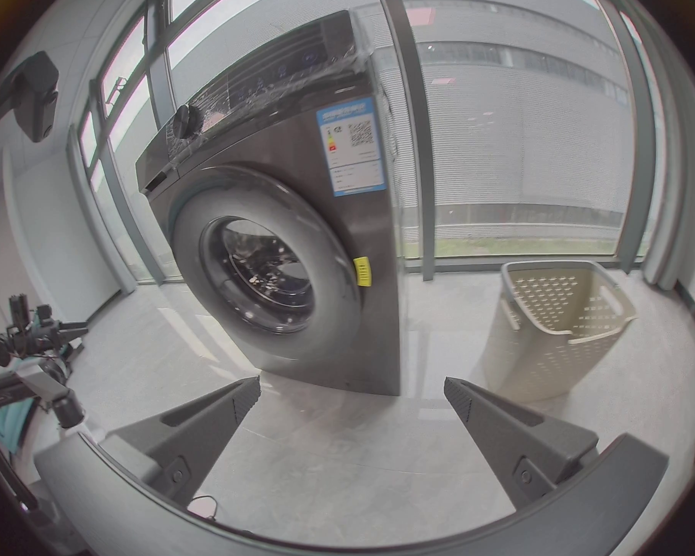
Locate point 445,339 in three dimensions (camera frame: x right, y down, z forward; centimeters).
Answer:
(38.0, 23.8, 70.0)

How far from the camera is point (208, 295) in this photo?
0.452 m

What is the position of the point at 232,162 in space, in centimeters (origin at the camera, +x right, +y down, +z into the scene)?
(-17.4, -17.6, 24.8)

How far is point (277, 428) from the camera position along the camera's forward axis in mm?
529

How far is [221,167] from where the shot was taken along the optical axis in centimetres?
25.7

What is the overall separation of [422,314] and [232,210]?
0.804m

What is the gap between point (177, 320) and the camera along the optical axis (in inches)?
46.53

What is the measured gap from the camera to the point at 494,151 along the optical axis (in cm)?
65.9

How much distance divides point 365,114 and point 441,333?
76.9 centimetres

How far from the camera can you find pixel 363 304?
13.69 inches

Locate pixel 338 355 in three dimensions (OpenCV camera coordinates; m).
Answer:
(-0.023, 0.193, 0.473)

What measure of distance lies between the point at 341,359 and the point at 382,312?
218 mm

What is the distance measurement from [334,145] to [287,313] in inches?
16.09

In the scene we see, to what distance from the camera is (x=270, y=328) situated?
489 mm

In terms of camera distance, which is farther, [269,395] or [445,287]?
[445,287]

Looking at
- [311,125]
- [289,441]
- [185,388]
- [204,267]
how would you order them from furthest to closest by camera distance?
[185,388] > [289,441] > [204,267] > [311,125]

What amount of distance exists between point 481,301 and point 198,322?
5.447 ft

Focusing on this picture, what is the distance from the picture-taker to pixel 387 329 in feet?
1.216

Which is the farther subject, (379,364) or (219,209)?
(379,364)

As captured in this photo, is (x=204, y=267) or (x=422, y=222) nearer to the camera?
(x=204, y=267)

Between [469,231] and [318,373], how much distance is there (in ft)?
3.215

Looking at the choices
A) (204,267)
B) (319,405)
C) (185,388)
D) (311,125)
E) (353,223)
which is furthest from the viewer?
(185,388)

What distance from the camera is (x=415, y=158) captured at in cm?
72.3
